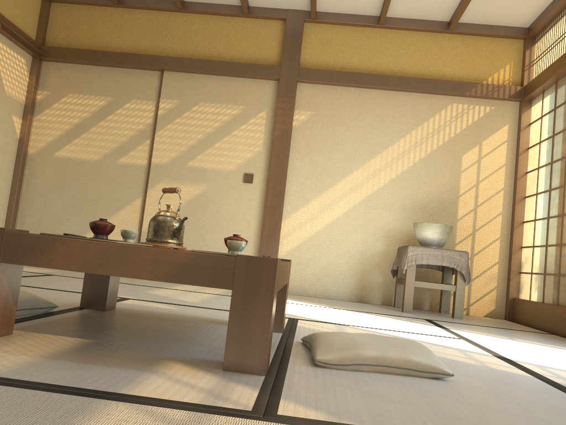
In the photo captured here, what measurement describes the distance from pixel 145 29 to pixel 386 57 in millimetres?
2643

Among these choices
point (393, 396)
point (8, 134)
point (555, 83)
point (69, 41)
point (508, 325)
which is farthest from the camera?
point (69, 41)

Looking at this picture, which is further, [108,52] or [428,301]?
[108,52]

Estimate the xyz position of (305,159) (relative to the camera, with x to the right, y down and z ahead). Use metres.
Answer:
(0.23, -0.56, 5.14)

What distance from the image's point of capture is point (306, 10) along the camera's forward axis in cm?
522

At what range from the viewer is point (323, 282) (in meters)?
5.00

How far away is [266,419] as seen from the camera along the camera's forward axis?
3.52 ft

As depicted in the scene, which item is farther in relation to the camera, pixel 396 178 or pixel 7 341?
pixel 396 178

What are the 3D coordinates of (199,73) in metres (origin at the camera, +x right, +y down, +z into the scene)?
(-0.90, -1.50, 5.28)

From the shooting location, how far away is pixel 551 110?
4.51m

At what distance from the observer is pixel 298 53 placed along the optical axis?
5.18 meters

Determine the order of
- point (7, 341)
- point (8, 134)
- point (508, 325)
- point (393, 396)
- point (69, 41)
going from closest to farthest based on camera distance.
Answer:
1. point (393, 396)
2. point (7, 341)
3. point (508, 325)
4. point (8, 134)
5. point (69, 41)

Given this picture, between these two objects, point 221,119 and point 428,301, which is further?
point 221,119

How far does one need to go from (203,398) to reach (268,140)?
4.19 metres

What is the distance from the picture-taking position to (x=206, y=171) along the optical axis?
17.0ft

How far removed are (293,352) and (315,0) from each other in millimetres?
3958

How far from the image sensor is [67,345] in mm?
1569

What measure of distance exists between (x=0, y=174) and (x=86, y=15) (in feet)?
6.48

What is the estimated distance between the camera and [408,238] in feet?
16.4

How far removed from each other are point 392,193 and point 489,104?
4.49ft

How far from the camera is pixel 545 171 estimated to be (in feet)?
14.8

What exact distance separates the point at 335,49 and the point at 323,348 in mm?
4159

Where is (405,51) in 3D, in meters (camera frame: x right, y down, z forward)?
(1.30, -1.71, 5.19)
